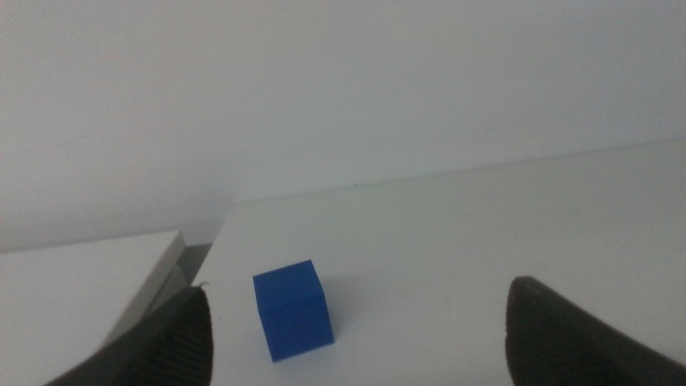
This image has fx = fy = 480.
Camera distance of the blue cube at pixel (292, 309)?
It's roughly 0.359 metres from the lens.
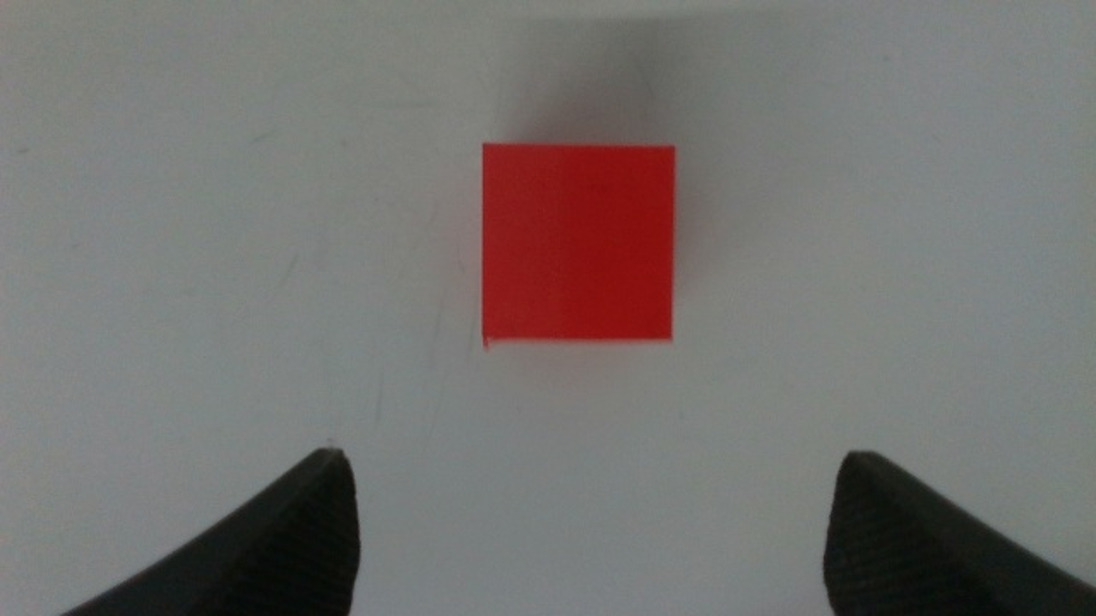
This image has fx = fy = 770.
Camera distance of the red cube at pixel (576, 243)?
It's roughly 0.192 metres from the lens.
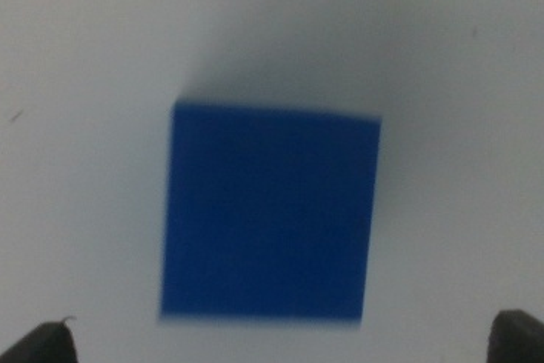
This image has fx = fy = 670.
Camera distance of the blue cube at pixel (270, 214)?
It's roughly 0.159 metres from the lens.
